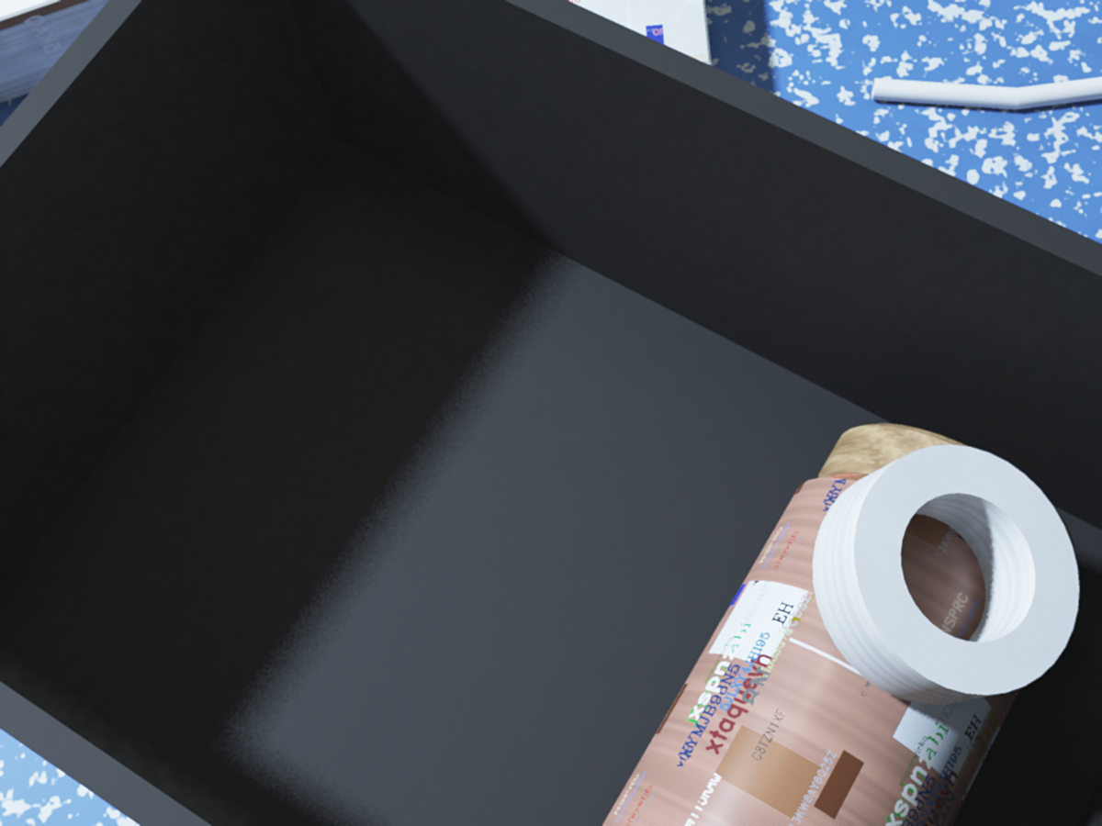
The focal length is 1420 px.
[request] how far away is point (987, 442) from the camera in this shot
Write numbers in words.
[reply] Thirty-nine centimetres.
[request] How far does point (280, 686) sit from point (481, 821)? Write numbers in words.
[reply] Seven centimetres.
[request] How far off is point (481, 821) from whoever took this picture? Write numbers in words.
[reply] Thirty-seven centimetres.
[request] What's the distance from my viewpoint to point (280, 686)? Write numbers in words.
[reply] Thirty-nine centimetres.
[request] Which is further off, point (816, 351) or point (994, 492)?
[reply] Point (816, 351).
